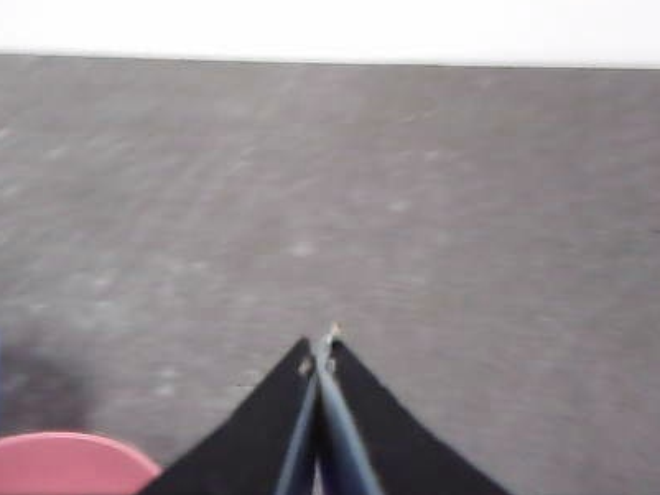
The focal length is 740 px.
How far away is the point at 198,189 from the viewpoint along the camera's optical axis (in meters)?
0.614

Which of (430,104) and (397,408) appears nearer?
(397,408)

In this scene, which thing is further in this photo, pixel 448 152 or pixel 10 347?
pixel 448 152

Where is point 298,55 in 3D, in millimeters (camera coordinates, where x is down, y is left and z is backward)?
(-217, 35, -823)

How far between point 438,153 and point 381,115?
0.088m

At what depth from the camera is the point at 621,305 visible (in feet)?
1.547

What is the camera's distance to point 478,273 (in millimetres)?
505

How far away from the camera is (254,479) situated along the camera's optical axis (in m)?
0.084

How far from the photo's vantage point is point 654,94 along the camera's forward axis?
69.1 centimetres

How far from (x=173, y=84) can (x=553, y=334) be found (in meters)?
0.503

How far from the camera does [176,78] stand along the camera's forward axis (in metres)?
0.798

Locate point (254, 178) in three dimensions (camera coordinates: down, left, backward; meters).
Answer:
(-0.059, 0.064, -0.623)

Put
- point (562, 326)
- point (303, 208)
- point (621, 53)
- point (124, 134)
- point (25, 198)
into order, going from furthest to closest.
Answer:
point (621, 53) > point (124, 134) > point (25, 198) > point (303, 208) > point (562, 326)

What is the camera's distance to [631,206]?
0.553m

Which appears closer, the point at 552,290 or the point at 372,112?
the point at 552,290

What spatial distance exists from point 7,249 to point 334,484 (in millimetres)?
519

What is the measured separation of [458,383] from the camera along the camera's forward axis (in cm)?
42.9

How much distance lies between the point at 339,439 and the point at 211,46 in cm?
79.2

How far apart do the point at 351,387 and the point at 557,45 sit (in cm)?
72.5

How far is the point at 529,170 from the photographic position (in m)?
0.602

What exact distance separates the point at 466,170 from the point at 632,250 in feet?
0.493

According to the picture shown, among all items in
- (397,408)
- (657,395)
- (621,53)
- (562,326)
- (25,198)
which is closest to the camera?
(397,408)

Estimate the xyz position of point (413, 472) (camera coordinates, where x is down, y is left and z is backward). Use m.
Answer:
(0.026, -0.010, -0.086)
